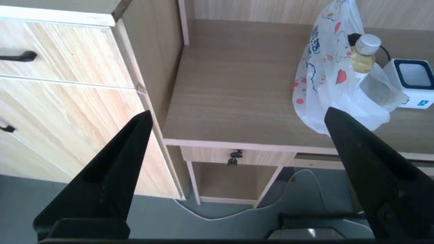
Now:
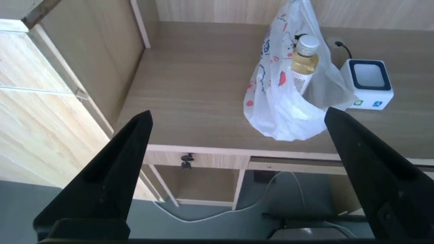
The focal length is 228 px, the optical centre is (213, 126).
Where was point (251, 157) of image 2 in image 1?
[297, 154]
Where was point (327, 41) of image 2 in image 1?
hidden
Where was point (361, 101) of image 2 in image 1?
[408, 100]
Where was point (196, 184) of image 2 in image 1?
[219, 182]
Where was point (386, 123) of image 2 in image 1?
[432, 121]
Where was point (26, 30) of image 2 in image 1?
[113, 24]
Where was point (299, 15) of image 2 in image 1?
[350, 15]
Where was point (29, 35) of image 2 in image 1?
[112, 29]
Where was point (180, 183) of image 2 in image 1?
[204, 181]
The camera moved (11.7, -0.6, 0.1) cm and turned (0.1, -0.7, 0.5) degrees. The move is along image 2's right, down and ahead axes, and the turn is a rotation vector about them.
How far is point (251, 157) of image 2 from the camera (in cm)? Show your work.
Match in image 1: (297, 154)
Lens distortion: small
Without the rotation = (297, 154) rotated by (-0.1, 0.7, -0.5) degrees = (300, 154)
Parallax in x = 300 - 251 = 49 px
Pixels from centre = 300 - 213 = 87 px
Depth = (focal length * move right - pixels from centre * move ahead) / parallax = (228 * 11.7 - 87 * 0.1) / 49 = (2667.6 - 8.7) / 49 = 2658.9 / 49 = 54.3 cm
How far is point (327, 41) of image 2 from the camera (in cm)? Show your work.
Match in image 1: hidden, so can't triangulate
Estimated depth ~ 66.9 cm
